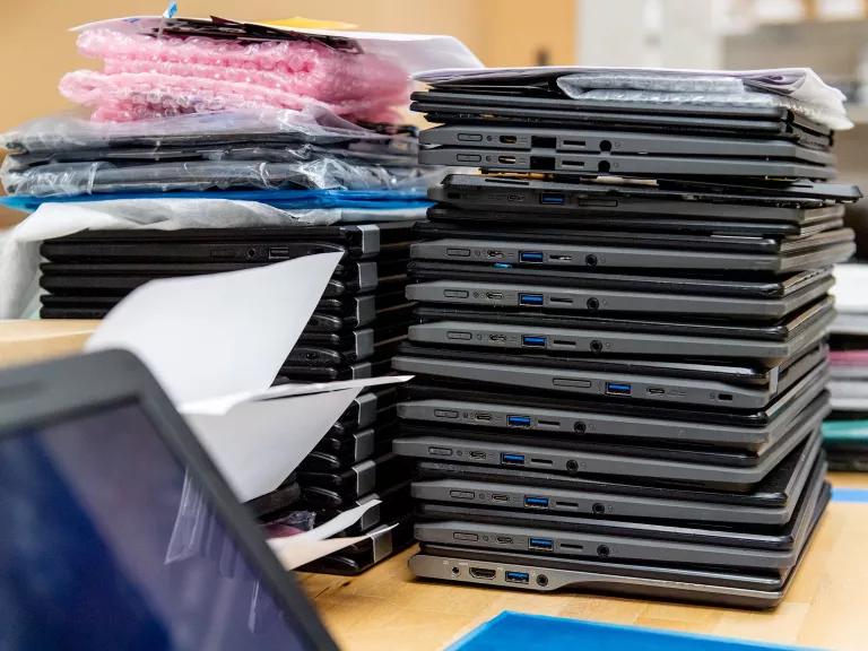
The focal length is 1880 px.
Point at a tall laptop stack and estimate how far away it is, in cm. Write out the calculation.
Position in the image: (621, 343)
Edge pixels: (621, 591), (625, 94)
Size in the image = sqrt((625 - 621)^2 + (591 - 94)^2) = 497 px
Physical size ≈ 27.8 cm
Depth = focal length * physical size / size in the image = 1880 * 27.8 / 497 = 105.2 cm
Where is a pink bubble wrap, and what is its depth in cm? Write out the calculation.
Position in the image: (229, 77)
Edge pixels: (63, 77), (409, 87)
Size in the image = sqrt((409 - 63)^2 + (87 - 77)^2) = 346 px
Physical size ≈ 20.8 cm
Depth = focal length * physical size / size in the image = 1880 * 20.8 / 346 = 113.0 cm
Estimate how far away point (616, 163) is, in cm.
103.5
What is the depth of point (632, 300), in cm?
104.0
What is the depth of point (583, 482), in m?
1.058
